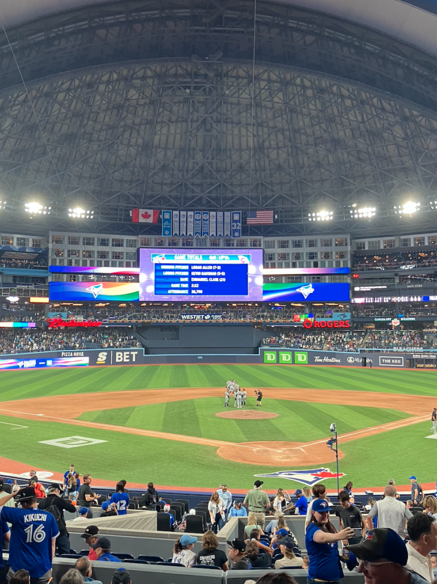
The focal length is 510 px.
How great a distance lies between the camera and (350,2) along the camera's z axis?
44726 millimetres

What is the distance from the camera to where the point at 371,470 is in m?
23.3

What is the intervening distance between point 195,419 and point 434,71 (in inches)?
1538

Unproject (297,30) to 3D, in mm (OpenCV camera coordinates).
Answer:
(7746, -25795, 49456)

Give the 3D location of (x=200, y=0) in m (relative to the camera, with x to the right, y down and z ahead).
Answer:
(-1.67, -27.52, 46.93)

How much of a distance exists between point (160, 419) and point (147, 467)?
1085cm

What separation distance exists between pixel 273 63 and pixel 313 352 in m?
39.3

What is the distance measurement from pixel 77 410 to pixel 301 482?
69.4ft

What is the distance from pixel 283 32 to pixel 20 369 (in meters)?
49.7

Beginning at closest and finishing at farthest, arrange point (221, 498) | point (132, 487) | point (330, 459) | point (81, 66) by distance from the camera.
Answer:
point (221, 498) → point (132, 487) → point (330, 459) → point (81, 66)

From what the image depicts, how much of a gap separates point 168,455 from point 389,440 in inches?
484

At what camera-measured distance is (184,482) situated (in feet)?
71.9

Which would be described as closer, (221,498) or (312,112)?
(221,498)

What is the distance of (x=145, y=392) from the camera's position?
47.8 m

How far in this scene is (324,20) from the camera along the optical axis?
47232mm

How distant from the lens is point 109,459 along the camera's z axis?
82.1 ft

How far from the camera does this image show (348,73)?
5112 cm

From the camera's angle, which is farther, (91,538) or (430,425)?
(430,425)

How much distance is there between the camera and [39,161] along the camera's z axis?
78.2 meters

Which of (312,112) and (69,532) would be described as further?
(312,112)

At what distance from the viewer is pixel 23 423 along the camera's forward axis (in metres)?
33.0

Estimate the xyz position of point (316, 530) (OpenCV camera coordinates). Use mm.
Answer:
(1280, 3108, 6775)

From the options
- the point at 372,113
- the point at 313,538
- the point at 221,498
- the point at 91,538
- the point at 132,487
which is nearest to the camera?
the point at 313,538
